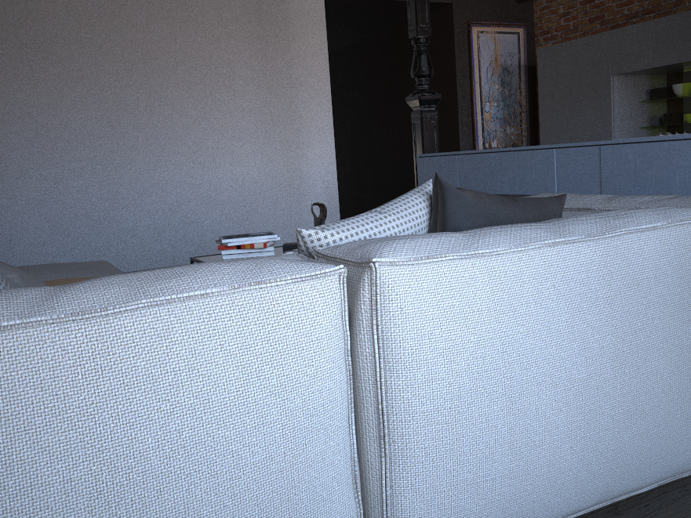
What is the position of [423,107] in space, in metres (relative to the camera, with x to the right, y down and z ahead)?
(0.57, -1.10, 5.04)

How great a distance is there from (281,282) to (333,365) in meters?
0.18

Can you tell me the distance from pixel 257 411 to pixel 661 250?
1.01 meters

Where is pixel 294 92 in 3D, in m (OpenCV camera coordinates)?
(-0.49, -1.59, 6.64)

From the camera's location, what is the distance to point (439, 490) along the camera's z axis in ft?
4.38

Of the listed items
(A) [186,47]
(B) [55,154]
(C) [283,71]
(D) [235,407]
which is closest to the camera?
(D) [235,407]

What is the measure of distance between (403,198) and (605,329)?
1.89ft

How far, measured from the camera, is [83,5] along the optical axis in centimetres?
576

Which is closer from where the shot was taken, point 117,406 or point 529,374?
point 117,406

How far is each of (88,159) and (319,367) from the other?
17.2 ft

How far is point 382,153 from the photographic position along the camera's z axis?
9086mm

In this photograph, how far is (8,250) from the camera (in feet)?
18.7

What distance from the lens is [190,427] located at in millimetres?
1096

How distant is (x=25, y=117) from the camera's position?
5.65 meters

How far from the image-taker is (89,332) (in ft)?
3.46

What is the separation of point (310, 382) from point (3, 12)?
549 centimetres

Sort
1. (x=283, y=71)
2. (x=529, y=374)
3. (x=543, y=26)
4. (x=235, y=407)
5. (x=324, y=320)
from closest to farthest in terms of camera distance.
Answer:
(x=235, y=407) < (x=324, y=320) < (x=529, y=374) < (x=283, y=71) < (x=543, y=26)

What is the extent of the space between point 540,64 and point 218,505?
6539 millimetres

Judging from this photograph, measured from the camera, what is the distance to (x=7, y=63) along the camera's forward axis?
18.2ft

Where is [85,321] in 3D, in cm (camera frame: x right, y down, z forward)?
(-39, 9, 106)

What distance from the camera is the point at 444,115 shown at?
7.73 meters

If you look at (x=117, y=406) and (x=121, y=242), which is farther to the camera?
(x=121, y=242)

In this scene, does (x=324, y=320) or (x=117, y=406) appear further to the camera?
(x=324, y=320)
